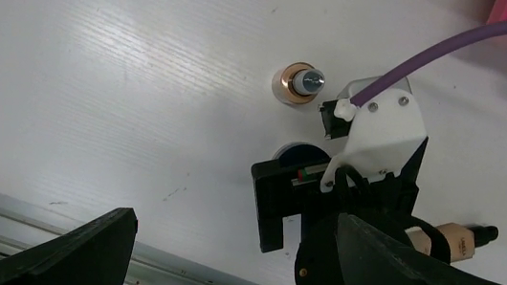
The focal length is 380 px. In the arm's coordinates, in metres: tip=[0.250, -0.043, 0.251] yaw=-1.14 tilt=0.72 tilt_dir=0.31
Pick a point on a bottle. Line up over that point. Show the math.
Bottle: at (464, 240)
Where the gripper would land: (218, 153)
Gap right in the picture ≈ 0.259 m
Gap up in the picture ≈ -0.090 m
Picture right, in the arm's axes = (cos(yaw), sin(yaw)) = (cos(-1.14), sin(-1.14)) = (0.418, -0.909)
Picture up, in the arm's axes = (-sin(yaw), cos(yaw)) = (0.909, 0.418)
Move = gap right × picture right + gap up × picture up = 0.259 × (0.418, -0.909) + (-0.090) × (0.909, 0.418) = (0.026, -0.273) m
New position = tip + move = (0.250, -0.043) + (0.026, -0.273) = (0.276, -0.316) m
Distance to move = √(0.026² + (-0.273)²) = 0.274 m
Lined up to begin with (within 0.02 m)? 0.274 ≥ 0.02, so no
